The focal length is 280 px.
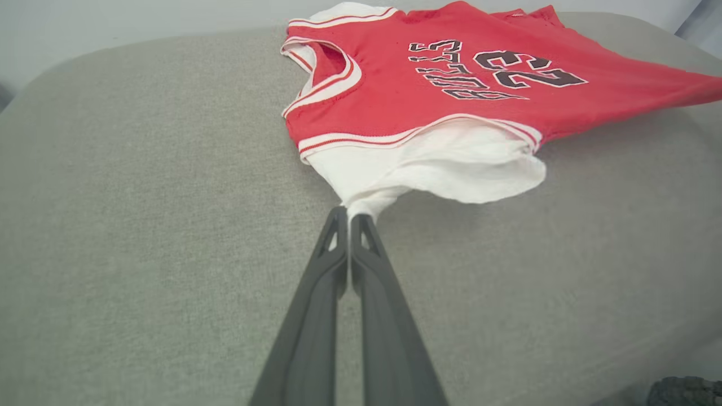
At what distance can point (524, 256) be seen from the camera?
20.3cm

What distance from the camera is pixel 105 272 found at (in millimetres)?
179

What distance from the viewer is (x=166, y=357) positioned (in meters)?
0.157

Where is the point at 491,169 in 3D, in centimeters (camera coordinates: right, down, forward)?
(8.0, -1.5, 17.0)

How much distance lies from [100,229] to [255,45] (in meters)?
0.289

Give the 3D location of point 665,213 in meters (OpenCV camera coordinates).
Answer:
(0.267, 0.018, 0.231)

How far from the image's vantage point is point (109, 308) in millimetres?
168

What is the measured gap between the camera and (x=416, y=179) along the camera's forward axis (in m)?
0.163

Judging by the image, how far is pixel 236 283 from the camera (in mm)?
181

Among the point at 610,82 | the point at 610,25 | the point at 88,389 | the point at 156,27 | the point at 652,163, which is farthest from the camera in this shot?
the point at 156,27

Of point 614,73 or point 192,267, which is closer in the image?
point 192,267

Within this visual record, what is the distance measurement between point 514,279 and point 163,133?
0.322 m

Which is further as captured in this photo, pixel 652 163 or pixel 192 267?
pixel 652 163

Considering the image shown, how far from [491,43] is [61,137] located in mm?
497

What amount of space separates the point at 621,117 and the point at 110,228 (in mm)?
453

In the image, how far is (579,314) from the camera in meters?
0.184

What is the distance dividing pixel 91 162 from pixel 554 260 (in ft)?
1.282

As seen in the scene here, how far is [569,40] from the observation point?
1.176 feet

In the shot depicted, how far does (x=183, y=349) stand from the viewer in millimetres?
160

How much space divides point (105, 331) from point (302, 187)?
15.4 cm

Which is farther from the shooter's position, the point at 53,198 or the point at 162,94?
the point at 162,94

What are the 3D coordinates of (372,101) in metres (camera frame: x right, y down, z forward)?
(0.011, -0.090, 0.270)

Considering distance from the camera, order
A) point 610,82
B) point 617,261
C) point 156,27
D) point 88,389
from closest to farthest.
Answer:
point 88,389 < point 617,261 < point 610,82 < point 156,27
